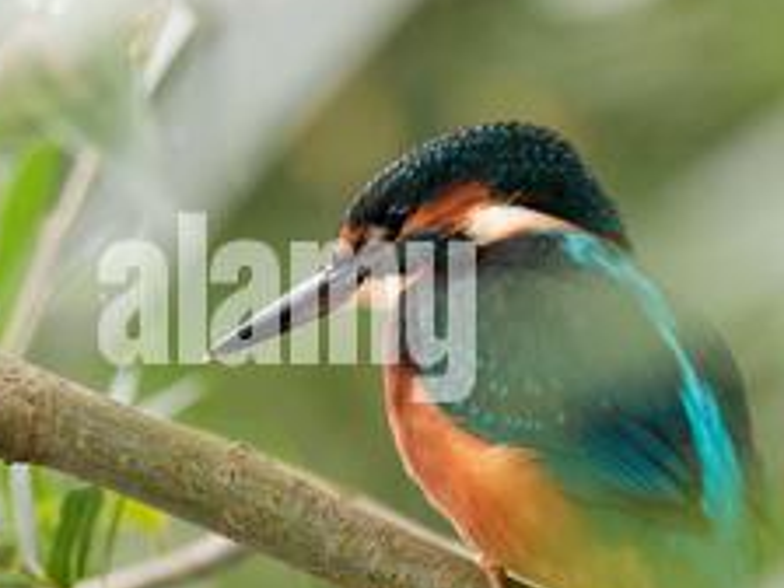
Q: how wide the thin twig located at (x=50, y=253) is? [mm] A rough figure will do. Return JSON.
A: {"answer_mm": 4}
